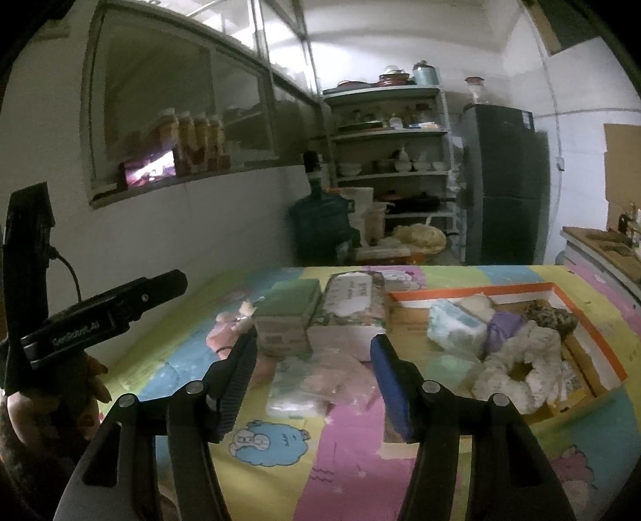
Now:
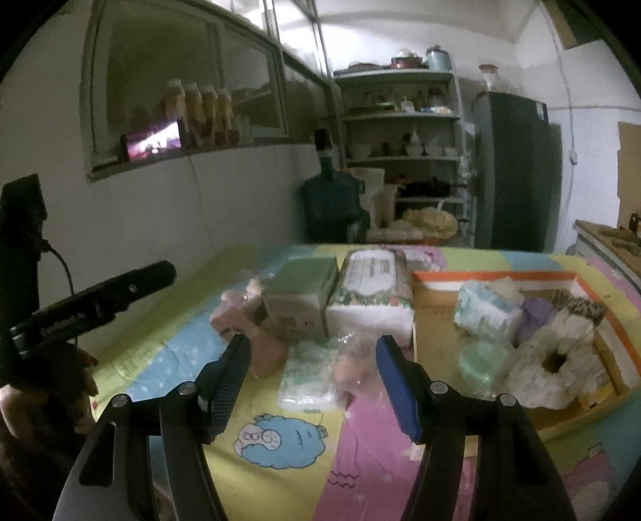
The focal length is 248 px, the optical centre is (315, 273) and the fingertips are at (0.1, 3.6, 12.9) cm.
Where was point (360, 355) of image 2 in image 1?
[338, 369]
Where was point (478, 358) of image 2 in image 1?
[446, 371]
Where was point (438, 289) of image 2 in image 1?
[413, 307]
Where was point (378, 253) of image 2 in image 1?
[357, 276]
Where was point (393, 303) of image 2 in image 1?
[366, 323]
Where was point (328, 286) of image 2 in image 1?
[311, 308]
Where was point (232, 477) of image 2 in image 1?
[227, 474]
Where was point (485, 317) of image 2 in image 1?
[452, 332]
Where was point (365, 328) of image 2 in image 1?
[343, 345]
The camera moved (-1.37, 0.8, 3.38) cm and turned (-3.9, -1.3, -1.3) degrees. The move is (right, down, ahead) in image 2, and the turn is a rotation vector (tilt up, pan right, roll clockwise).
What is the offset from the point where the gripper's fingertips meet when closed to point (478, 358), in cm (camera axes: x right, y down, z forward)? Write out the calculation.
Same point in image 1: (446, 371)
Lens distortion: too large to triangulate
Depth ≈ 16.0 cm
Right of the camera ≈ 13.2 cm
Down from the camera ≈ 6.9 cm
Offset = (right, down, depth) - fingertips = (13.2, 6.9, 16.0) - (0.1, 3.6, 12.9) = (13.1, 3.3, 3.1) cm
Between the fingers? no
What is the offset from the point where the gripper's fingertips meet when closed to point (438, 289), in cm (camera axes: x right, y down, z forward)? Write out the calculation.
Same point in image 1: (413, 307)
Lens distortion: too large to triangulate
Depth ≈ 30.2 cm
Right of the camera ≈ 16.4 cm
Down from the camera ≈ 2.1 cm
Offset = (right, down, depth) - fingertips = (16.4, 2.1, 30.2) - (0.1, 3.6, 12.9) = (16.3, -1.5, 17.3) cm
Between the fingers? no
